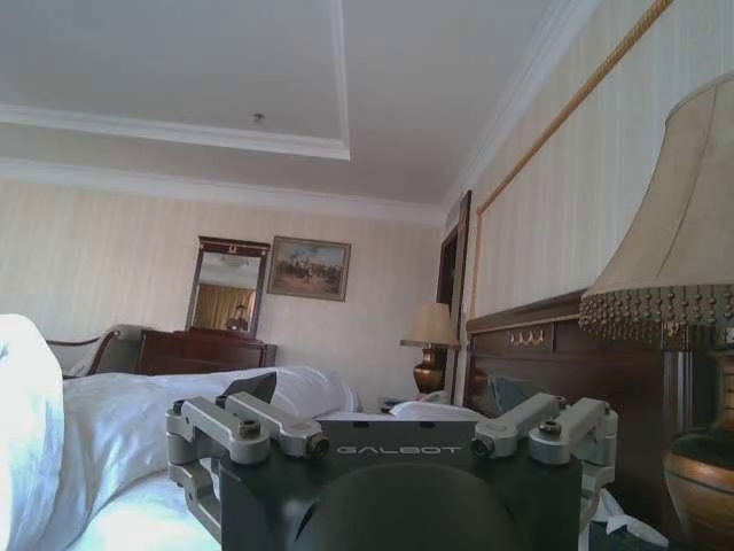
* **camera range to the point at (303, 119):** 337.8 centimeters.
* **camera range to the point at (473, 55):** 232.1 centimeters.
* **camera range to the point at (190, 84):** 304.9 centimeters.
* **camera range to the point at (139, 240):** 456.7 centimeters.
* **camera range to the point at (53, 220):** 458.9 centimeters.
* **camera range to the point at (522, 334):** 184.7 centimeters.
